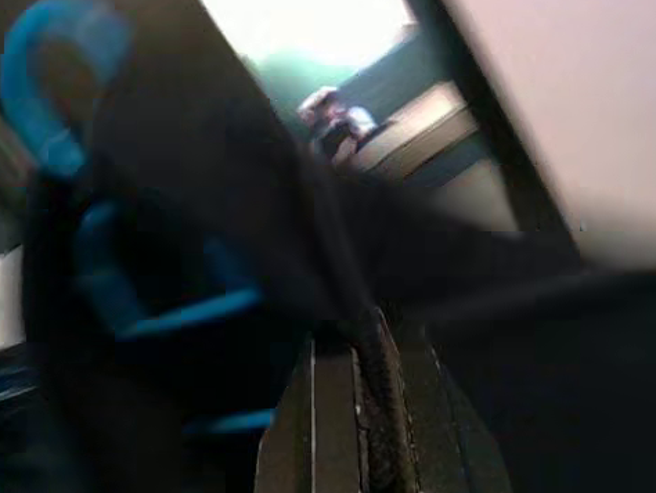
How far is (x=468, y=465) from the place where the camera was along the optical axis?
0.227 feet

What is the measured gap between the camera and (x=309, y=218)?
100 mm

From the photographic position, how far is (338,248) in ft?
0.321

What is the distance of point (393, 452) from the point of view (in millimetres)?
70

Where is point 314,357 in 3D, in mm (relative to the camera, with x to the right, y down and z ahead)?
(-2, 17, 86)

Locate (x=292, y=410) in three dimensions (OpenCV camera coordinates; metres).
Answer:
(-0.005, 0.023, 0.079)

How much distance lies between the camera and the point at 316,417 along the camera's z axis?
0.249ft

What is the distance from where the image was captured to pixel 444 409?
76mm

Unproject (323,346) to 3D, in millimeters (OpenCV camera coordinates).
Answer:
(-1, 16, 88)

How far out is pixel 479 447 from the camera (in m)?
0.071

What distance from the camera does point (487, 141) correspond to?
3.180ft

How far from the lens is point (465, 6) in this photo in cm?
90.9

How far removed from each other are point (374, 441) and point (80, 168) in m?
0.092

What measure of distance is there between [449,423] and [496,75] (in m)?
0.939
